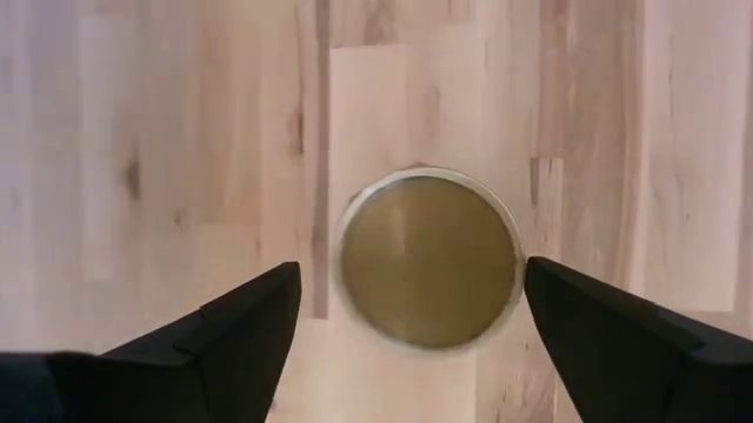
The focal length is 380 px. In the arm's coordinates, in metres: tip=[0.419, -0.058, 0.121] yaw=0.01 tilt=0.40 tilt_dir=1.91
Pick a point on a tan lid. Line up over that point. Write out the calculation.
Tan lid: at (430, 259)
Where the gripper would land: (415, 279)
Error right in the picture ≈ 0.004 m
Error up in the picture ≈ 0.006 m
Picture right, in the arm's axes = (cos(yaw), sin(yaw)) = (cos(0.01), sin(0.01)) = (1.000, 0.010)
Picture up, in the arm's axes = (-sin(yaw), cos(yaw)) = (-0.010, 1.000)
Move = error right * picture right + error up * picture up = 0.004 * (1.000, 0.010) + 0.006 * (-0.010, 1.000) = (0.004, 0.006) m
Target = tip + move = (0.419, -0.058) + (0.004, 0.006) = (0.423, -0.052) m
Distance to move = sqrt(0.004^2 + 0.006^2) = 0.007 m
Lined up before the move (within 0.02 m)? 0.007 < 0.02, so yes
